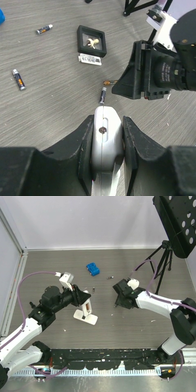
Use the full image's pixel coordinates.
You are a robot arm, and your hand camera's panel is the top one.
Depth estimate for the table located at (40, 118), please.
~0.33 metres
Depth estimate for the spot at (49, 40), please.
~0.41 metres
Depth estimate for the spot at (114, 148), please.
~0.11 metres
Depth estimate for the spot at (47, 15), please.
~0.43 metres
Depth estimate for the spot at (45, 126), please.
~0.33 metres
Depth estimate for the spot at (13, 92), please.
~0.33 metres
